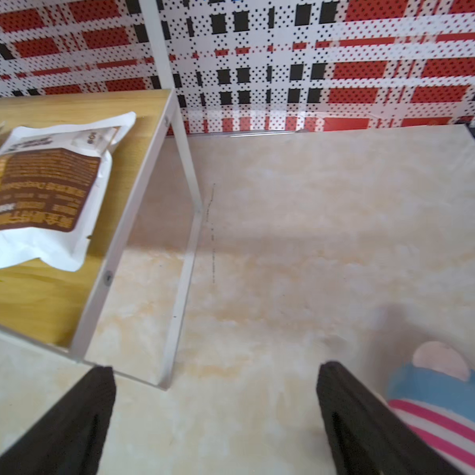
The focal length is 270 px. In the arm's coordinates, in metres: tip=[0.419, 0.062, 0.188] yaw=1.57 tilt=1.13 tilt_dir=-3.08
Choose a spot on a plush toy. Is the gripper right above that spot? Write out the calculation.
Plush toy: pixel (454, 406)
Spot straight below the gripper: (241, 427)
Gap right in the picture ≈ 0.138 m
Gap up in the picture ≈ 0.005 m
Picture right, in the arm's axes = (cos(yaw), sin(yaw)) = (cos(1.57), sin(1.57)) = (0.001, 1.000)
Picture up, in the arm's axes = (-sin(yaw), cos(yaw)) = (-1.000, 0.001)
Move = gap right · picture right + gap up · picture up = 0.138 · (0.001, 1.000) + 0.005 · (-1.000, 0.001) = (-0.005, 0.138) m
New position = tip + move = (0.419, 0.062) + (-0.005, 0.138) = (0.414, 0.200) m
Distance to move = √((-0.005)² + 0.138²) = 0.138 m
Lined up (within 0.02 m)? 0.138 ≥ 0.02, so no
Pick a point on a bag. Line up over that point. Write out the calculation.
Bag: pixel (24, 211)
Spot straight below the gripper: (241, 427)
Gap right in the picture ≈ -0.096 m
Gap up in the picture ≈ 0.073 m
Picture right, in the arm's axes = (cos(yaw), sin(yaw)) = (cos(1.57), sin(1.57)) = (0.001, 1.000)
Picture up, in the arm's axes = (-sin(yaw), cos(yaw)) = (-1.000, 0.001)
Move = gap right · picture right + gap up · picture up = -0.096 · (0.001, 1.000) + 0.073 · (-1.000, 0.001) = (-0.073, -0.096) m
New position = tip + move = (0.419, 0.062) + (-0.073, -0.096) = (0.346, -0.034) m
Distance to move = √((-0.073)² + (-0.096)²) = 0.121 m
Lined up before the move (within 0.02 m)? 0.121 ≥ 0.02, so no
